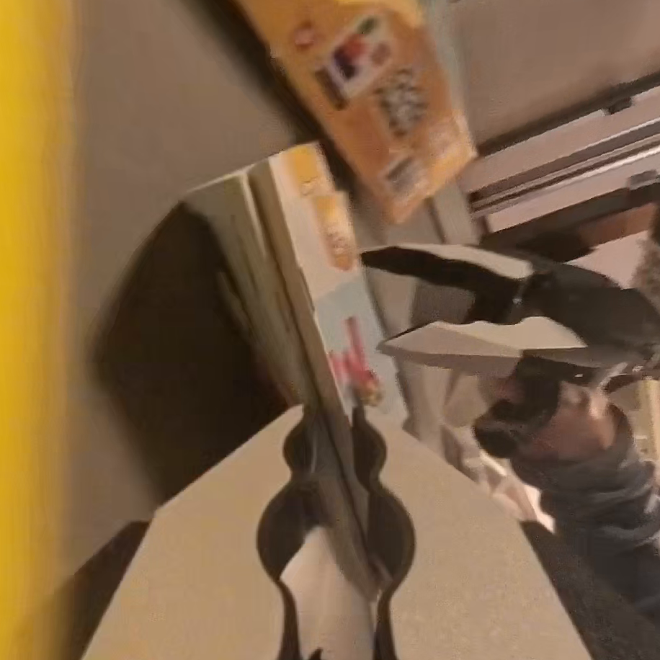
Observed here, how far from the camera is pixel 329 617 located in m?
0.208

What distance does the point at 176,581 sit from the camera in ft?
0.255

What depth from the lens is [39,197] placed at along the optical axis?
151mm

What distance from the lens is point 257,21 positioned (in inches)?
10.23

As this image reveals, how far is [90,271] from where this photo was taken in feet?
0.518

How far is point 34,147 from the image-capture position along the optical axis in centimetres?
15.5

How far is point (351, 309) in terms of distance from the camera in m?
0.273
